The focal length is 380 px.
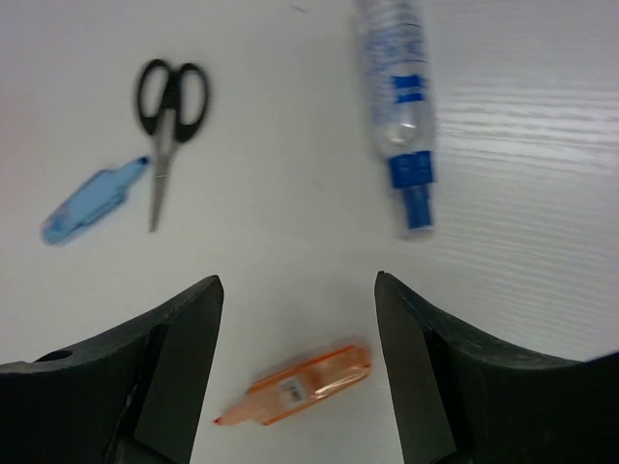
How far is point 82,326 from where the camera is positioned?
0.297 metres

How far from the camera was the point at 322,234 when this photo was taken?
22.9 cm

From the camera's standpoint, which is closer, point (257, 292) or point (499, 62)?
point (499, 62)

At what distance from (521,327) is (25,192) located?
0.370 metres

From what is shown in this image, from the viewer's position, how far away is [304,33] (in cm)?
22.5

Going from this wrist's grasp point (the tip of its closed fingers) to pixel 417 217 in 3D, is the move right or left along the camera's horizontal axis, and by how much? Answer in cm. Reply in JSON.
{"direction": "right", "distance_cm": 5.8}

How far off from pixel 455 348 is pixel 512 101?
16.3cm

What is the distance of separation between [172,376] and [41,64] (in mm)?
315

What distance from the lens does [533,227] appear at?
0.192 meters

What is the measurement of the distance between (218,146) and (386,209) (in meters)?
0.116

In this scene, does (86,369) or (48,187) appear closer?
(86,369)

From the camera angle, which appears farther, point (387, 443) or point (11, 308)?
point (11, 308)

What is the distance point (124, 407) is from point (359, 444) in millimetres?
193

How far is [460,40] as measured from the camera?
0.198m

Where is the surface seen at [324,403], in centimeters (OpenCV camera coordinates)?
(0.8, 10.4, 23.5)

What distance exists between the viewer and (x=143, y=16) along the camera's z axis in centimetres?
26.2

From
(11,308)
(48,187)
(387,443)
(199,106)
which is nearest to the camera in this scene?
(387,443)

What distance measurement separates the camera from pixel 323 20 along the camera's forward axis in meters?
0.221

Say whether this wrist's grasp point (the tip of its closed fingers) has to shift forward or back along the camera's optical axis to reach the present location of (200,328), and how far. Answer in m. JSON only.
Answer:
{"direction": "back", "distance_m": 0.028}

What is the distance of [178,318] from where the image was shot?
0.102 m

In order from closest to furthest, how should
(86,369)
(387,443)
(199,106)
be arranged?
1. (86,369)
2. (387,443)
3. (199,106)

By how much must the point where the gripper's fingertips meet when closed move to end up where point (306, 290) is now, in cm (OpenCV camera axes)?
(0.2, 1.5, 8.5)

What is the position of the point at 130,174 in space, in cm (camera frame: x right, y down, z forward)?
(-12.6, -4.2, 26.5)

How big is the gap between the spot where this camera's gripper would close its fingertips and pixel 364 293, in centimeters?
8.4

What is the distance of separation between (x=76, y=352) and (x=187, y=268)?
0.187 metres

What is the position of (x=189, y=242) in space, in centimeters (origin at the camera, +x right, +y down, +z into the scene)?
(-8.3, 0.5, 26.0)

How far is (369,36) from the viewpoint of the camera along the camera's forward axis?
0.191 m
